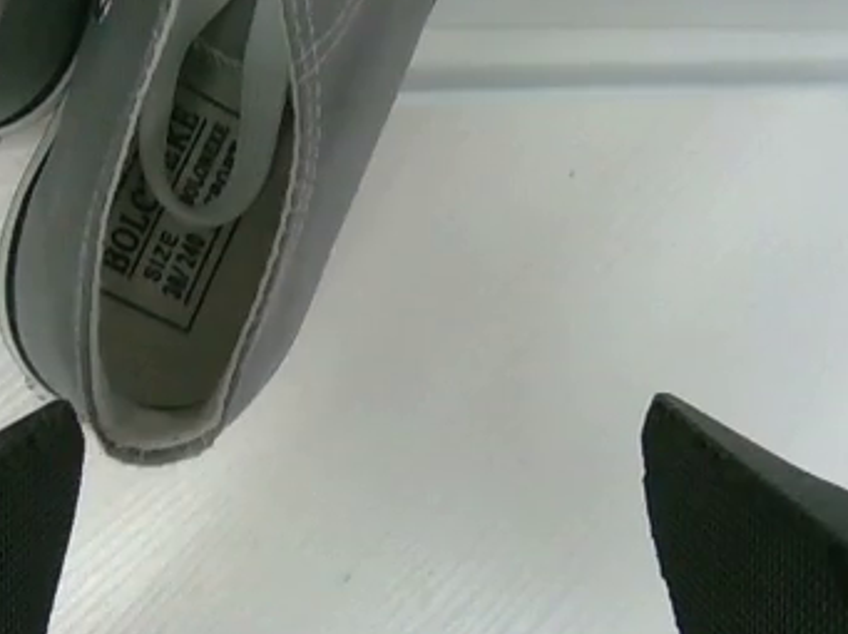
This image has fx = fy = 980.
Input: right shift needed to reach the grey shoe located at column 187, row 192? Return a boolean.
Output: False
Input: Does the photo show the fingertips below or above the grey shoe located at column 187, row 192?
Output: Below.
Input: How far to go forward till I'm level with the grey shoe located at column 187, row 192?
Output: 9.8 cm forward.
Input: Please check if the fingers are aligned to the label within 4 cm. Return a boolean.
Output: False
